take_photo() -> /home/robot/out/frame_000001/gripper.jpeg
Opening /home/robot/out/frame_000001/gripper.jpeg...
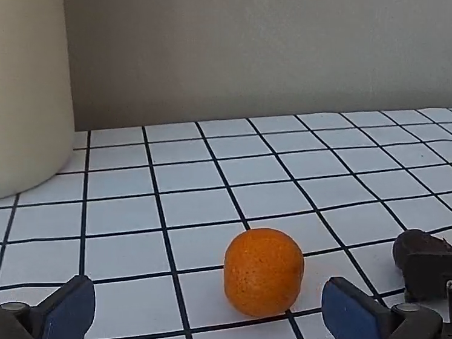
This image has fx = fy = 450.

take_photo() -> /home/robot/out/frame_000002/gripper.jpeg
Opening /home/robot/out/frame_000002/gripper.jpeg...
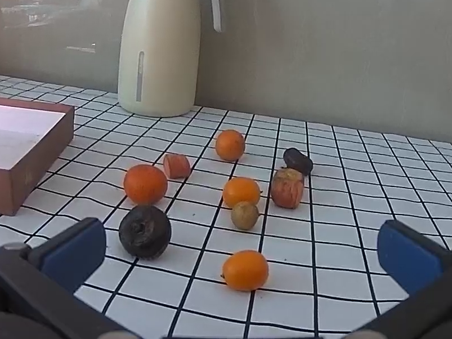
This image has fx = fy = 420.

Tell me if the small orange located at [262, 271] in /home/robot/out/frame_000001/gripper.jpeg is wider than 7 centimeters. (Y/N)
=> N
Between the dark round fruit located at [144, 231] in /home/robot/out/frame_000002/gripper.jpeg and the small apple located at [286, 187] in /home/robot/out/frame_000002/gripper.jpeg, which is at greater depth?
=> the small apple
